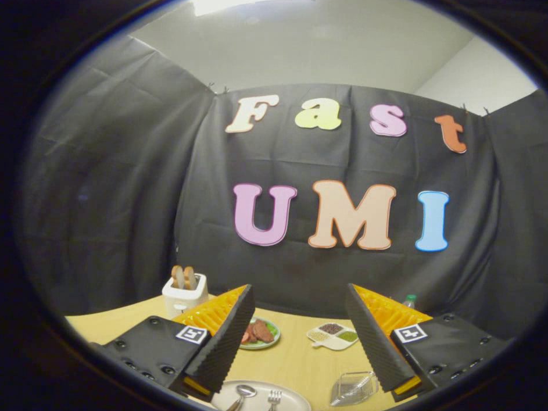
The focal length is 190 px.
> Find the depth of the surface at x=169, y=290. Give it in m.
0.456 m
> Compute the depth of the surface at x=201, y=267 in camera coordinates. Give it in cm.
89.3 cm
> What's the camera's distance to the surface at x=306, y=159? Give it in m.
0.824 m
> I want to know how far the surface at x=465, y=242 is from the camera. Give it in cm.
52.3 cm
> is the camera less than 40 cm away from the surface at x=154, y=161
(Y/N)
N
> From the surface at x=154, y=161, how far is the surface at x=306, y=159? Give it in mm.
796 mm
